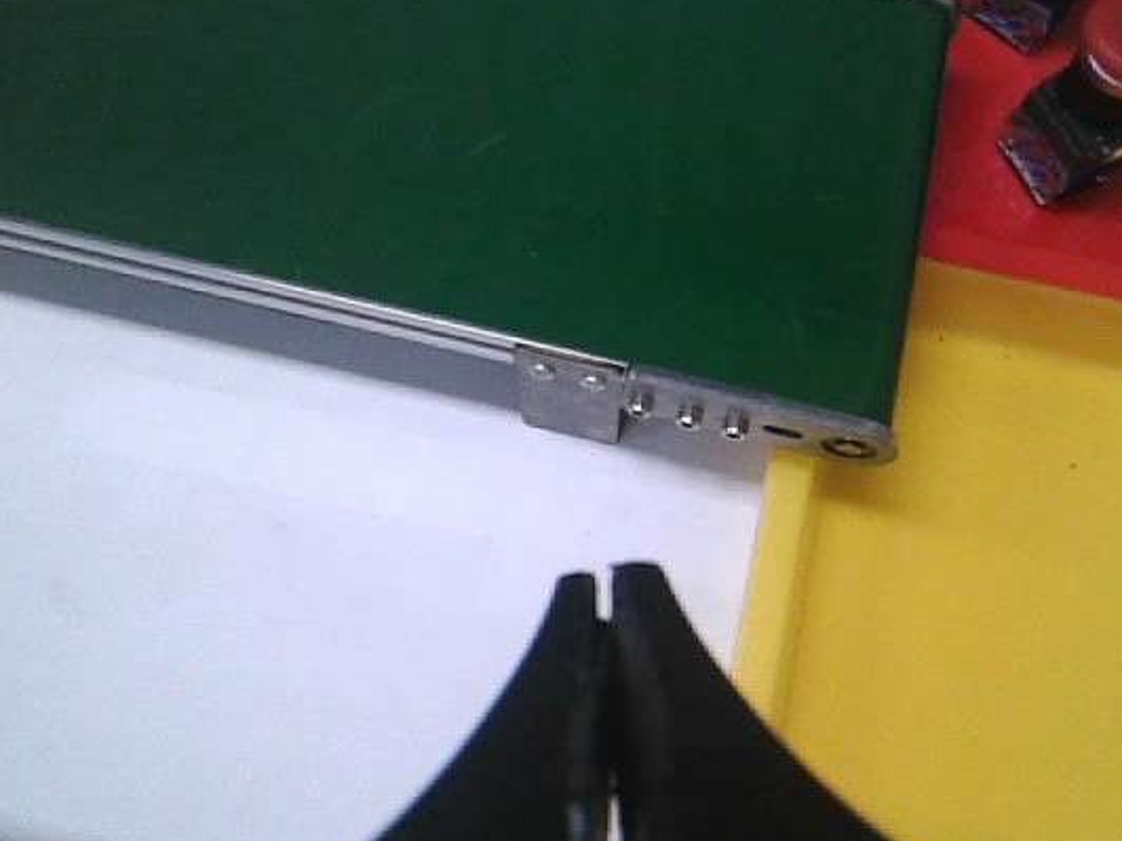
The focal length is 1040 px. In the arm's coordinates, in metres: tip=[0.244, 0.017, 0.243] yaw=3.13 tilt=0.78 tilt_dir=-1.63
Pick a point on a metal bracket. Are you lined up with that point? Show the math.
Metal bracket: pixel (568, 390)
Spot straight below the gripper: (593, 770)
Error right in the image ~ -0.007 m
Error up in the image ~ 0.105 m
Image right, in the arm's axes = (cos(yaw), sin(yaw)) = (cos(3.13), sin(3.13)) = (-1.000, 0.012)
Image up, in the arm's axes = (-sin(yaw), cos(yaw)) = (-0.012, -1.000)
Move = error right * image right + error up * image up = -0.007 * (-1.000, 0.012) + 0.105 * (-0.012, -1.000) = (0.006, -0.105) m
Goal = tip + move = (0.244, 0.017) + (0.006, -0.105) = (0.250, -0.088) m
Length of the move = sqrt(0.006**2 + (-0.105)**2) = 0.105 m
Lined up (within 0.02 m)? 0.105 >= 0.02, so no
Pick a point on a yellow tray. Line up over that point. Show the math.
Yellow tray: pixel (1013, 629)
Spot straight below the gripper: (593, 770)
Error right in the image ~ 0.137 m
Error up in the image ~ 0.042 m
Image right, in the arm's axes = (cos(yaw), sin(yaw)) = (cos(3.13), sin(3.13)) = (-1.000, 0.012)
Image up, in the arm's axes = (-sin(yaw), cos(yaw)) = (-0.012, -1.000)
Move = error right * image right + error up * image up = 0.137 * (-1.000, 0.012) + 0.042 * (-0.012, -1.000) = (-0.138, -0.040) m
Goal = tip + move = (0.244, 0.017) + (-0.138, -0.040) = (0.106, -0.023) m
Length of the move = sqrt((-0.138)**2 + (-0.040)**2) = 0.144 m
Lined up before the move (within 0.02 m)? 0.144 >= 0.02, so no
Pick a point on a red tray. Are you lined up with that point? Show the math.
Red tray: pixel (1106, 239)
Spot straight below the gripper: (593, 770)
Error right in the image ~ 0.193 m
Error up in the image ~ 0.182 m
Image right, in the arm's axes = (cos(yaw), sin(yaw)) = (cos(3.13), sin(3.13)) = (-1.000, 0.012)
Image up, in the arm's axes = (-sin(yaw), cos(yaw)) = (-0.012, -1.000)
Move = error right * image right + error up * image up = 0.193 * (-1.000, 0.012) + 0.182 * (-0.012, -1.000) = (-0.195, -0.180) m
Goal = tip + move = (0.244, 0.017) + (-0.195, -0.180) = (0.049, -0.163) m
Length of the move = sqrt((-0.195)**2 + (-0.180)**2) = 0.265 m
Lined up (within 0.02 m)? 0.265 >= 0.02, so no
